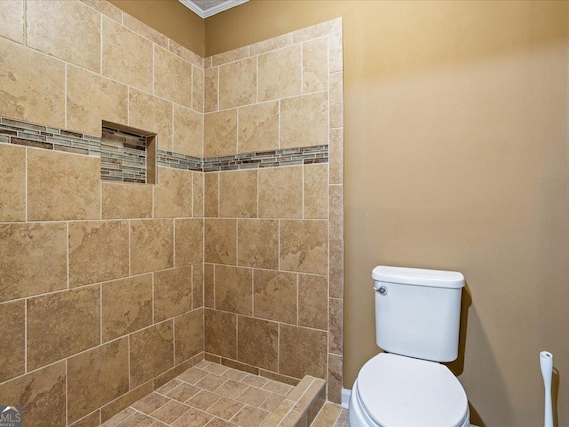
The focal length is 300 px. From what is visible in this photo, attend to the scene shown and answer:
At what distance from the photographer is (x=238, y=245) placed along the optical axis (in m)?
2.00

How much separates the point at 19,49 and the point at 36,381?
1.39m

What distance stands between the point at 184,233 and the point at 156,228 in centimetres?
22

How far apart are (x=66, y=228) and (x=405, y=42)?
74.7 inches

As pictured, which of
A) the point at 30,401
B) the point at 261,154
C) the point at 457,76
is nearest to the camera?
the point at 30,401

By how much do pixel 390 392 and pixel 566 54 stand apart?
1.58 meters

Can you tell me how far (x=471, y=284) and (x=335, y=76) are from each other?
1285 mm

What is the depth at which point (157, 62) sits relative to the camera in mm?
1791

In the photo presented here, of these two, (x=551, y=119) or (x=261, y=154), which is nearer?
(x=551, y=119)

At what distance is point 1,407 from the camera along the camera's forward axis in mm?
1163

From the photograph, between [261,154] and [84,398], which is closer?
[84,398]

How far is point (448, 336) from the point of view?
137cm

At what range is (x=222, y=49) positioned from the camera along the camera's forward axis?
6.78 feet

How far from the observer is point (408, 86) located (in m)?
1.57

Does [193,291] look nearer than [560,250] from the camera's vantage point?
No

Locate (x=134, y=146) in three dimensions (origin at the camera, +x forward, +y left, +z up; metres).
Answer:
(1.76, 0.88, 0.39)

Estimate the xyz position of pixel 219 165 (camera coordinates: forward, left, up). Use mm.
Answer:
(2063, 446, 329)

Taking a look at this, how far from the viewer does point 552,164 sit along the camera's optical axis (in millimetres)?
1346

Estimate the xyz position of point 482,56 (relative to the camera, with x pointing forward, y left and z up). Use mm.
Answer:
(1443, -929, 738)

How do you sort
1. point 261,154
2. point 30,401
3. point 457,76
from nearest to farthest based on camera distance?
1. point 30,401
2. point 457,76
3. point 261,154

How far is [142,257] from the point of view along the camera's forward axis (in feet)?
5.60

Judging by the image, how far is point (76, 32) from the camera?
4.59 ft

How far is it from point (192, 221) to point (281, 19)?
1.40 meters
